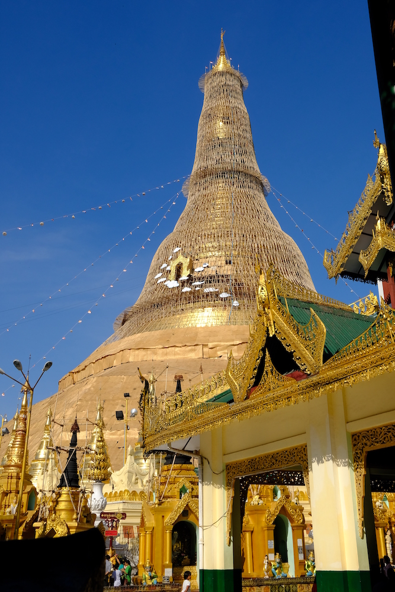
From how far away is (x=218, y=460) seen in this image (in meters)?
10.7

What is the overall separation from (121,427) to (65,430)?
12.5 feet

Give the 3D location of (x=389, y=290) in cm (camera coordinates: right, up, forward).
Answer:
(328, 9, 980)

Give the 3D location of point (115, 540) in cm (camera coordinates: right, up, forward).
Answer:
(-283, -839, 1975)

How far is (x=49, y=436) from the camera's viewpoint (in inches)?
1209

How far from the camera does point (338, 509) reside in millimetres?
7809

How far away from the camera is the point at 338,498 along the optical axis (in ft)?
25.7

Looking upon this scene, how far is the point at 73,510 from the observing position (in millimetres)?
15680

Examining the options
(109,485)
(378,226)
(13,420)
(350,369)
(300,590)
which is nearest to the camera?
(350,369)

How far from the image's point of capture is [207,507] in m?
10.8

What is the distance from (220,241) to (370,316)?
39.1 m

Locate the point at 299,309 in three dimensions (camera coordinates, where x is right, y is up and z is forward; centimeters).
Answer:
(159, -22, 891)

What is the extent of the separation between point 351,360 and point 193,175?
49291 millimetres

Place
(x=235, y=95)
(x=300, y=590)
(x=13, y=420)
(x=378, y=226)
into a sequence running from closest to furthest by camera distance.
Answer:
(x=378, y=226)
(x=300, y=590)
(x=13, y=420)
(x=235, y=95)

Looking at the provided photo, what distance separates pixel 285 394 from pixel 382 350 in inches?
70.0

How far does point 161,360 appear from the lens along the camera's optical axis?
42.1 meters

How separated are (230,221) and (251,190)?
5215mm

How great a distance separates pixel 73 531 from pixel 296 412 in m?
8.46

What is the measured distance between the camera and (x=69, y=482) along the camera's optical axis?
63.0ft

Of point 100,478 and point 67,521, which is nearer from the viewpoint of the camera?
point 67,521

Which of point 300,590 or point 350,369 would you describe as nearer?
point 350,369

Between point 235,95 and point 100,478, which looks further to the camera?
point 235,95

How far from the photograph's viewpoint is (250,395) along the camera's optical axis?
849 cm
